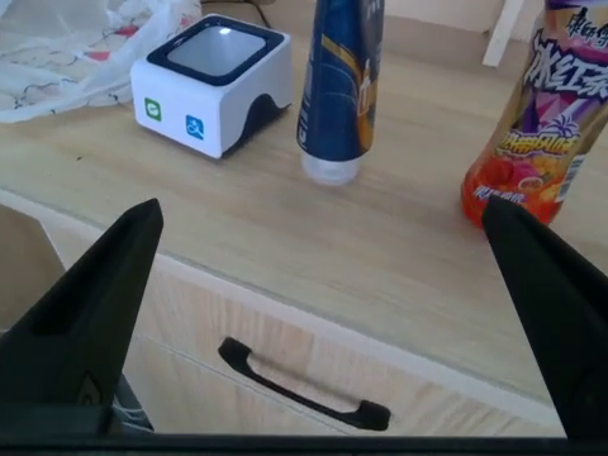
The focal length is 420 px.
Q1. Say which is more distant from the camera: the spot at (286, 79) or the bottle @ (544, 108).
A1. the spot at (286, 79)

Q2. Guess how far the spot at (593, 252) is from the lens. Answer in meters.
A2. 0.298m

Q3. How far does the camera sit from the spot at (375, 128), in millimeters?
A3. 391mm

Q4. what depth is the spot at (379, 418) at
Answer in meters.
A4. 0.292m

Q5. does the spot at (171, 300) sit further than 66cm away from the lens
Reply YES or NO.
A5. NO

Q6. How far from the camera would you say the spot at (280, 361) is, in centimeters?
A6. 30.8cm

